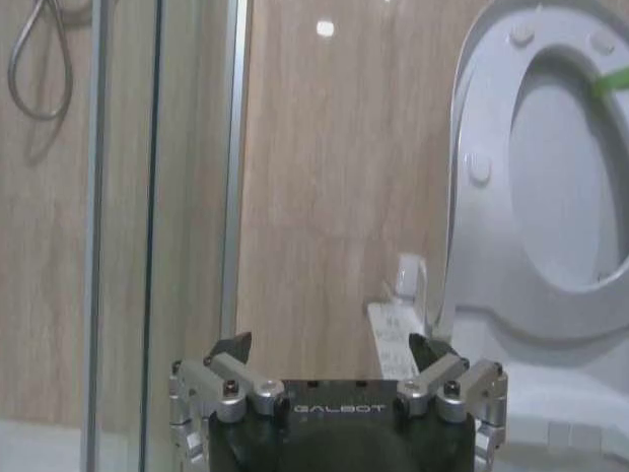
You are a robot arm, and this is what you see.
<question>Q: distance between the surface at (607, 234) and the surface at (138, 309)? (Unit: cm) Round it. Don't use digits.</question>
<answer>Seventy-seven centimetres</answer>
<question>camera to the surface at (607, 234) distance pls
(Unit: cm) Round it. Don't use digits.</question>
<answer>Fifty-six centimetres</answer>
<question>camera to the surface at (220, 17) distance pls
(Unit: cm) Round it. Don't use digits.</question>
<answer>Seventy-six centimetres</answer>
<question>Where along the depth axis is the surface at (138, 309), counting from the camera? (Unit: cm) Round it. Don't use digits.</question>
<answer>Forty-seven centimetres</answer>
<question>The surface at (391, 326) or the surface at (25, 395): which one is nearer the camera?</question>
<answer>The surface at (391, 326)</answer>
